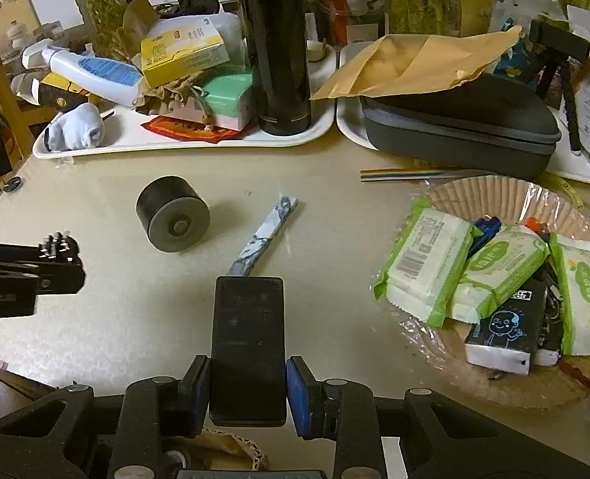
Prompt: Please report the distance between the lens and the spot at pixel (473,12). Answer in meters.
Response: 0.542 m

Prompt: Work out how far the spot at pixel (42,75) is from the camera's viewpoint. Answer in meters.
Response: 0.460 m

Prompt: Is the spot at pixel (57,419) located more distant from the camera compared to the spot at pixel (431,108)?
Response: No

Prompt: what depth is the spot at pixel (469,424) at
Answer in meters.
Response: 0.071 m

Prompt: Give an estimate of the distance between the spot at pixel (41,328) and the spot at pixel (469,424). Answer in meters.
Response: 0.354 m

